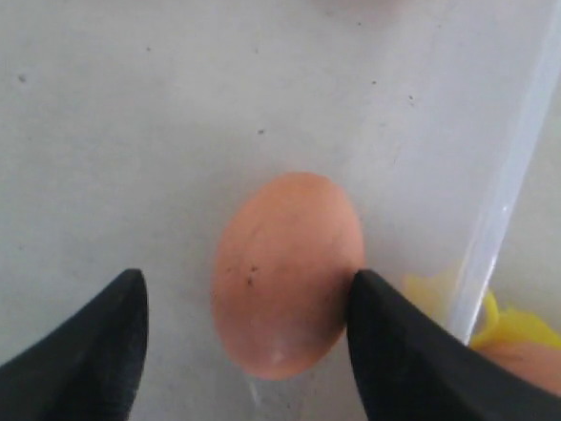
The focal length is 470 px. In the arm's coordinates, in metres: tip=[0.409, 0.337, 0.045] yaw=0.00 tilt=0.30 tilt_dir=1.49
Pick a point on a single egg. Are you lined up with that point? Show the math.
Single egg: at (285, 274)
Going straight down, the gripper lands at: (252, 303)
Offset right in the picture ≈ 0.008 m
Offset up in the picture ≈ 0.008 m
Picture right, in the arm's axes = (cos(yaw), sin(yaw)) = (cos(0.00), sin(0.00)) = (1.000, 0.000)
Picture up, in the arm's axes = (-sin(yaw), cos(yaw)) = (0.000, 1.000)
Move = offset right * picture right + offset up * picture up = 0.008 * (1.000, 0.000) + 0.008 * (0.000, 1.000) = (0.008, 0.008) m
Target = tip + move = (0.409, 0.337) + (0.008, 0.008) = (0.417, 0.345) m
Length of the move = sqrt(0.008^2 + 0.008^2) = 0.011 m
Lined up (within 0.02 m)? 0.011 < 0.02, so yes
